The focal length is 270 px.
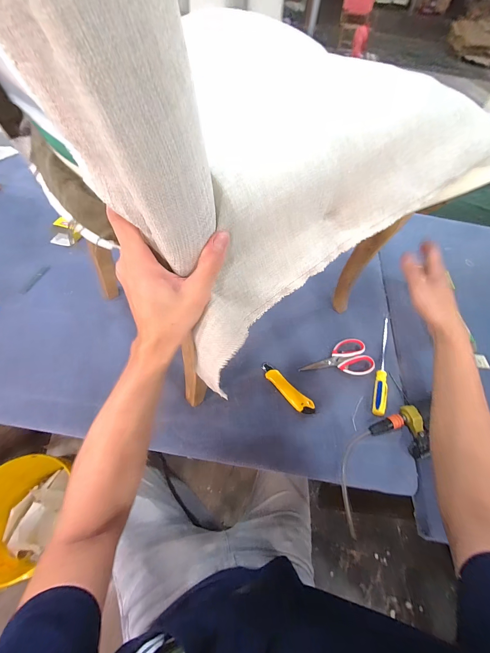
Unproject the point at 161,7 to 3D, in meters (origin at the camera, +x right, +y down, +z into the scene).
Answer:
(-0.040, -0.151, 0.126)

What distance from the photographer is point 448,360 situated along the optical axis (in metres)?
0.391

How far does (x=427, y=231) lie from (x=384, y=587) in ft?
4.514

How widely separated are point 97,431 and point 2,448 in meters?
1.358

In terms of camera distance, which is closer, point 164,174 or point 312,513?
point 164,174

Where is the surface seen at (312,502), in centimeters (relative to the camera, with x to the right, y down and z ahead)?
(29.4, 76.2, 115.5)

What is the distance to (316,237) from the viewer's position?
33.0 centimetres

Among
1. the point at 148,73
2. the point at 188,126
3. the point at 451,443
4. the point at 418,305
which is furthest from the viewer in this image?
the point at 418,305

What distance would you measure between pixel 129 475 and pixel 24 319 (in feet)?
1.865

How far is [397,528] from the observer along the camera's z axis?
1.126 m

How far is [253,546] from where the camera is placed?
1.800 feet

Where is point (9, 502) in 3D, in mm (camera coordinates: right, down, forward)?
(-788, 591, 894)

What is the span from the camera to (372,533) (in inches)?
44.31

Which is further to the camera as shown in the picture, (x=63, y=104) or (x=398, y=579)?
(x=398, y=579)

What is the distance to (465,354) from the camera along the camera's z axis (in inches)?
14.84

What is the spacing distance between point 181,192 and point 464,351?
16.68 inches

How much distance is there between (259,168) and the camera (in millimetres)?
253

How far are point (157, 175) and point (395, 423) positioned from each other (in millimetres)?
651

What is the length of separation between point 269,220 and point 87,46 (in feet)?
0.596

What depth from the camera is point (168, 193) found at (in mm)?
187

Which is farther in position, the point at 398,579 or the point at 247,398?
the point at 398,579

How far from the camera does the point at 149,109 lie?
147 millimetres

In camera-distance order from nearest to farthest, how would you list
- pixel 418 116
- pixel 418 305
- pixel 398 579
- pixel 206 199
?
pixel 206 199 → pixel 418 116 → pixel 418 305 → pixel 398 579
